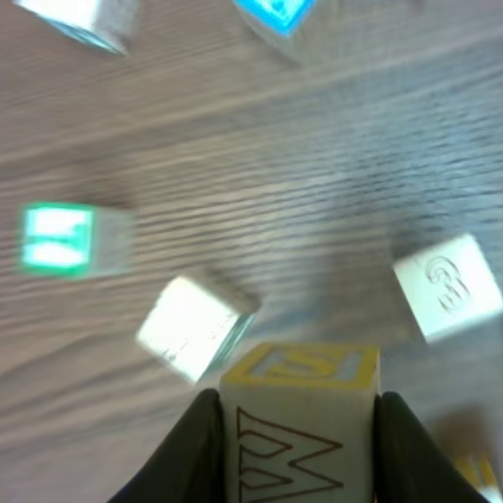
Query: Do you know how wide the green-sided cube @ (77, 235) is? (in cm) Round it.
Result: About 3 cm
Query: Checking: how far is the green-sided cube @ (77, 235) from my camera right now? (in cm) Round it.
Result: About 19 cm
